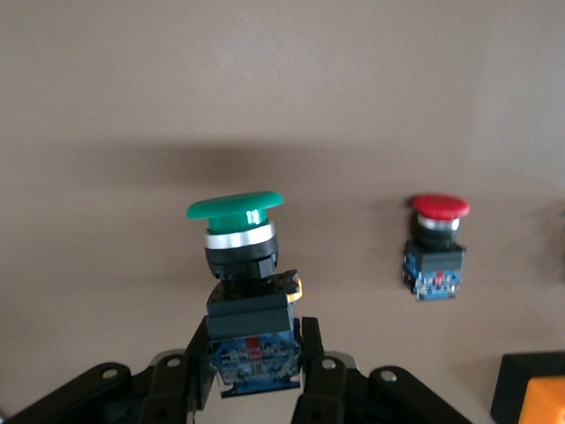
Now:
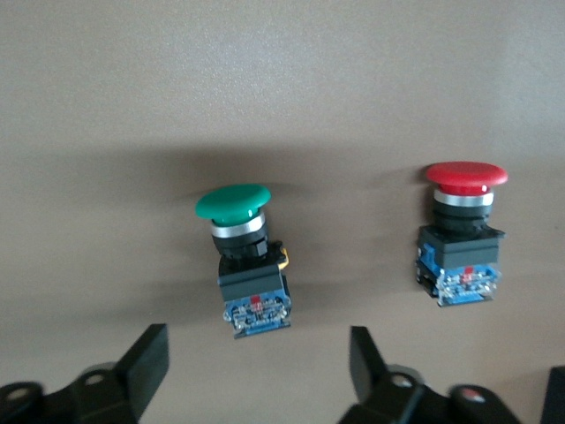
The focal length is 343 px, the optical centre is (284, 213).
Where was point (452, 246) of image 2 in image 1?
[428, 256]
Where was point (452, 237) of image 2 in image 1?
[428, 249]
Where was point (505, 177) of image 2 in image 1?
[468, 209]
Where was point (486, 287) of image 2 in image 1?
[452, 288]
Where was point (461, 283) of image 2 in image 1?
[433, 283]
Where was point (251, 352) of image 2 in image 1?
hidden
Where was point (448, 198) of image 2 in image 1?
[427, 222]
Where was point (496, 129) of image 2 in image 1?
[467, 170]
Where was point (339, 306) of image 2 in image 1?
[341, 297]
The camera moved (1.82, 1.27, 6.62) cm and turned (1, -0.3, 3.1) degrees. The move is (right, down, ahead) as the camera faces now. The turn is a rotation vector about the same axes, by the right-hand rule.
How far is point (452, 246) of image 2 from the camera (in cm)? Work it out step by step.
Same point in image 1: (428, 256)
Lens distortion: small
Without the rotation = (428, 256) rotated by (-1, 0.3, -3.1) degrees = (433, 254)
Shift in x = 433 − 452 = -19 px
Pixels from centre = 433 − 284 = 149 px
Depth = (focal length × move right − pixels from centre × move ahead) ÷ shift = (343 × 1.82 − 149 × 6.62) ÷ (-19) = (624.26 − 986.38) ÷ (-19) = -362.12 ÷ (-19) = 19.1 cm
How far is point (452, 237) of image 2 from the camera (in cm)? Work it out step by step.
Same point in image 1: (428, 249)
Lens distortion: small
Without the rotation = (428, 249) rotated by (-1, 0.3, -3.1) degrees = (432, 247)
Shift in x = 432 − 452 = -20 px
Pixels from centre = 432 − 284 = 148 px
Depth = (focal length × move right − pixels from centre × move ahead) ÷ shift = (343 × 1.82 − 148 × 6.62) ÷ (-20) = (624.26 − 979.76) ÷ (-20) = -355.5 ÷ (-20) = 17.8 cm
